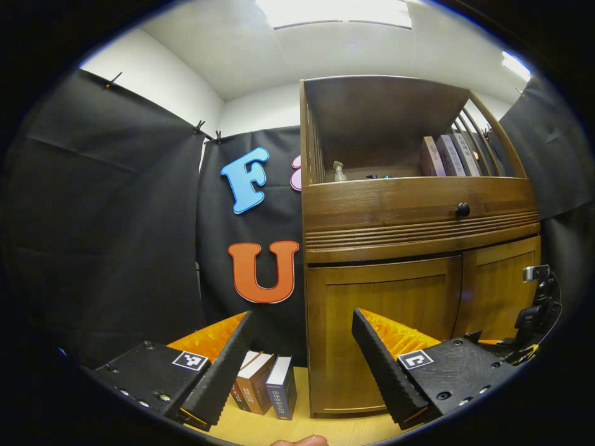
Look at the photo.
(1) Say the depth of the pump bottle seen at (x=338, y=171). Answer in a sentence.
Solution: Judging by eye, the pump bottle seen at (x=338, y=171) is 22.1 inches from the camera.
(2) What depth would a depth sensor at the camera report for the black knob seen at (x=462, y=210)? Answer in a sentence.
Solution: Measured from the camera, the black knob seen at (x=462, y=210) is 9.5 inches away.
(3) Depth of the wooden shoe cabinet seen at (x=415, y=248) from the viewer? Answer in a sentence.
Solution: The wooden shoe cabinet seen at (x=415, y=248) lies at roughly 10.2 inches from the camera.
(4) Tell me which of the point at (x=457, y=322) and the point at (x=435, y=134) sits nearer to the lens. Answer in a sentence.
Solution: For the point at (x=457, y=322) versus the point at (x=435, y=134), closer to the camera is the point at (x=457, y=322).
